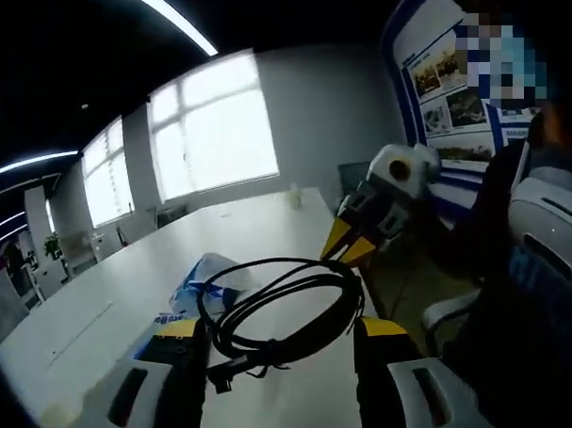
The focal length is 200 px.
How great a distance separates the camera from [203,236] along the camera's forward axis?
789 mm

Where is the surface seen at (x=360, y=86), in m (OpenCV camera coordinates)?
(0.879, -1.550, 1.914)

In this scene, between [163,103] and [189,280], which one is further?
[163,103]

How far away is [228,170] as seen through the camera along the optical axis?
2406mm

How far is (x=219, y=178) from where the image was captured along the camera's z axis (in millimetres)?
2440

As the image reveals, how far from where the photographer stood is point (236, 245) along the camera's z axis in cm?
60.0

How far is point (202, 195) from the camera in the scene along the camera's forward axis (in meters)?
2.483

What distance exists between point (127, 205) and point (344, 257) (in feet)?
12.180

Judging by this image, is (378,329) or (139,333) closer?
(378,329)

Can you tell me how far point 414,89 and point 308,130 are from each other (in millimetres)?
1297

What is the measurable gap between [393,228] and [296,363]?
19.0cm

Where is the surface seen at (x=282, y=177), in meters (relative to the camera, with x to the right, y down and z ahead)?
(-0.045, -0.430, 2.321)

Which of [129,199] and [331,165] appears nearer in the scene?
[331,165]

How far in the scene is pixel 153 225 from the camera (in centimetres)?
166.9

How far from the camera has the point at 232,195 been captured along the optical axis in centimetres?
243.8

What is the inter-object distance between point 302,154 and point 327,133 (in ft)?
1.291

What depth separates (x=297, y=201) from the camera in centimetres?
102.1
